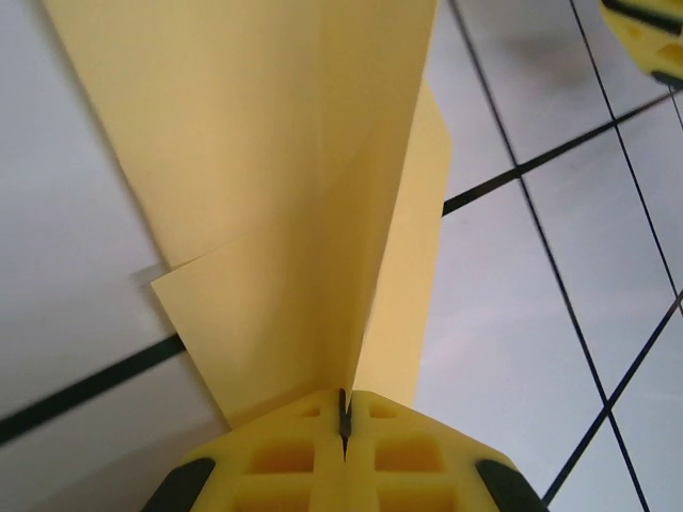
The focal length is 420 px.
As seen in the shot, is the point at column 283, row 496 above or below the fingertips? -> below
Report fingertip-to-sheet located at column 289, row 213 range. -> 0.047 metres
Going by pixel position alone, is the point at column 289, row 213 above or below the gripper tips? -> above
